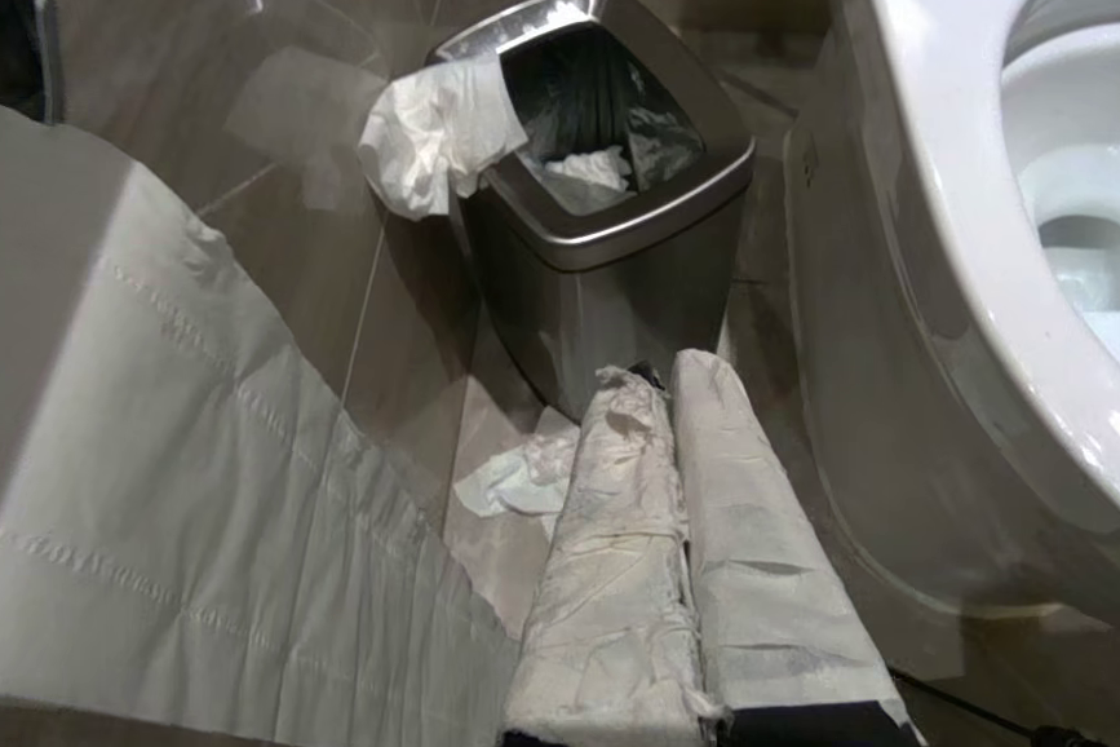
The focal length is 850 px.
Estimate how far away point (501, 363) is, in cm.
88.5
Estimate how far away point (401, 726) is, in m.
0.345
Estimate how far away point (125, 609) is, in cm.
16.8
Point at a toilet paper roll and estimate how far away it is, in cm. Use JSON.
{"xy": [93, 521], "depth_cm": 16.0}
